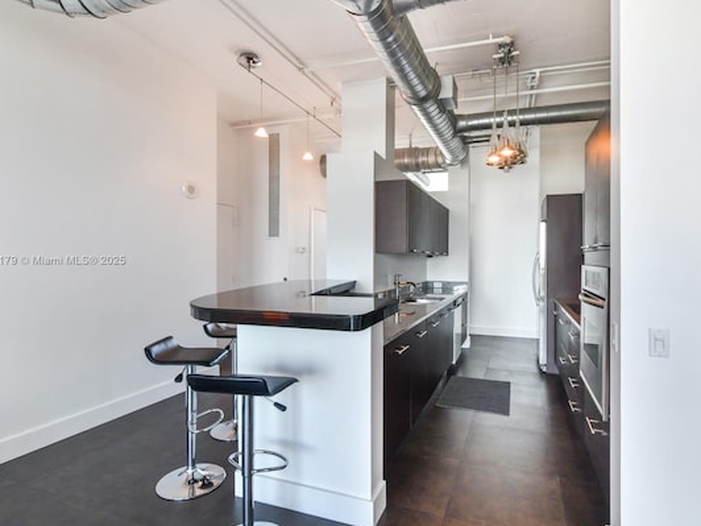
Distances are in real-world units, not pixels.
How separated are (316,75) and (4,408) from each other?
4.01 meters

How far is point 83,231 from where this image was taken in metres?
3.33

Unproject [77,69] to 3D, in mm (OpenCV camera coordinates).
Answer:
(-2193, -1564, 3255)

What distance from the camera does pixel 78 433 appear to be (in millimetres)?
3251

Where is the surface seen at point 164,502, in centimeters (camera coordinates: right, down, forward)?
(-107, 138, 230)

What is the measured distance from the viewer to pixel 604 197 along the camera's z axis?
6.84 feet

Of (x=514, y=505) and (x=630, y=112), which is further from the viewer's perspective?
(x=514, y=505)

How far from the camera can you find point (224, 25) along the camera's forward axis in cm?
347

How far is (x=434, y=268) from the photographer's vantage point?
6330 millimetres

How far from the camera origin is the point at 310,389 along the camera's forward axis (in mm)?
2107

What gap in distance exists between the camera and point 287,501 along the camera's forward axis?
7.14 ft

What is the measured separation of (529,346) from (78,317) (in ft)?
18.7

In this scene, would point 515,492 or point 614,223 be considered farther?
point 515,492

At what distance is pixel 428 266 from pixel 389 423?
4.21 metres

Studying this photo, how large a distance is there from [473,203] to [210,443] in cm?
546

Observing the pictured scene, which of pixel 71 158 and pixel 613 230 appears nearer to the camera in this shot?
pixel 613 230

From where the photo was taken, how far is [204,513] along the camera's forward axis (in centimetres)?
218

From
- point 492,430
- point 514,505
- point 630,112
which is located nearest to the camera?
point 630,112

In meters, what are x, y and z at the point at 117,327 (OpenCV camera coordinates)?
(-2.07, 0.58, 3.60)

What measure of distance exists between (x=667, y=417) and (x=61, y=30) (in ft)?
15.1

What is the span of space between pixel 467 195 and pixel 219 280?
4.22 m

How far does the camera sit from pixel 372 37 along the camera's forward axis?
250cm

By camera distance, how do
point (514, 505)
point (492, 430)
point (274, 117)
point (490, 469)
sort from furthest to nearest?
point (274, 117)
point (492, 430)
point (490, 469)
point (514, 505)
